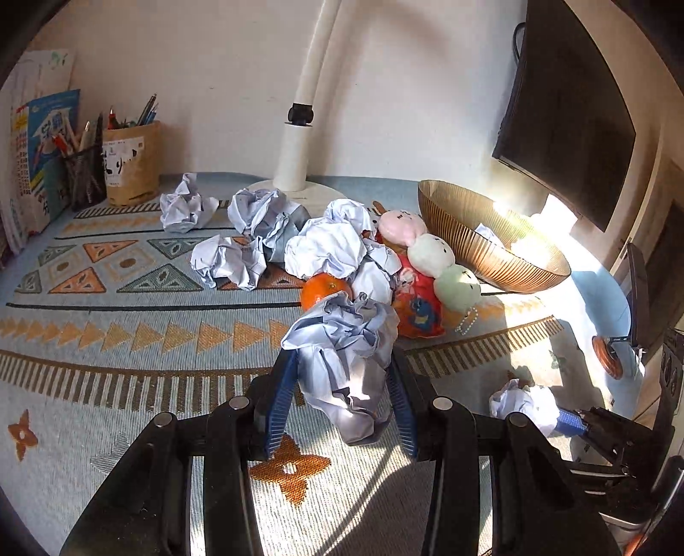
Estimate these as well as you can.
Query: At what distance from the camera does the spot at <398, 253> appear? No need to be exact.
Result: Approximately 9 in.
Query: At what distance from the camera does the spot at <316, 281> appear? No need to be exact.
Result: Approximately 8 in.
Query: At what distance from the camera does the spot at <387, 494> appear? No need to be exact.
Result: Approximately 4 in.
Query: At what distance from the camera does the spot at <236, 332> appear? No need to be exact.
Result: Approximately 7 in.
